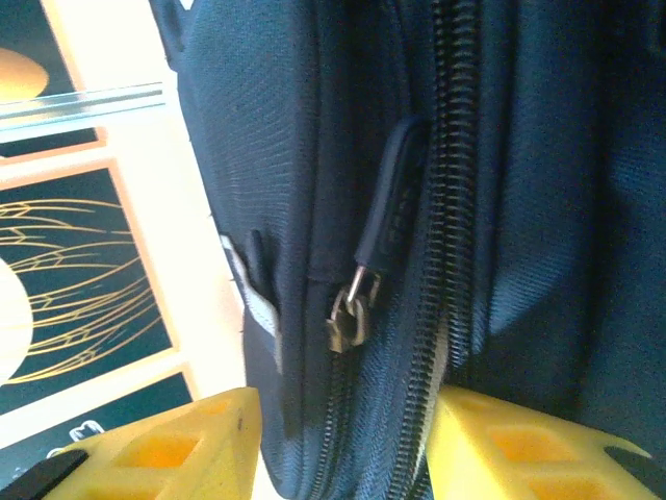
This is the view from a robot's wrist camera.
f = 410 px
Prompt: What is the distance between the camera and pixel <460, 164>?
[A] 0.039 m
[B] 0.072 m
[C] 0.022 m
Response: [B] 0.072 m

Prompt: What depth does the camera see pixel <201, 257> at?
[A] 4.946 m
[B] 1.327 m
[C] 2.562 m
[D] 0.687 m
Response: [D] 0.687 m

Prompt: Could you estimate how far pixel <569, 446> is from the camera?
[A] 0.063 m
[B] 0.031 m
[C] 0.015 m
[D] 0.129 m
Response: [A] 0.063 m

Prompt: Using depth, how far is pixel <569, 446> from pixel <491, 303>? (in metres)
Response: 0.026 m

Prompt: In terms of distance to the camera, which is greater: pixel <491, 303> or pixel <100, 309>?
[A] pixel <100, 309>
[B] pixel <491, 303>
Response: [A] pixel <100, 309>

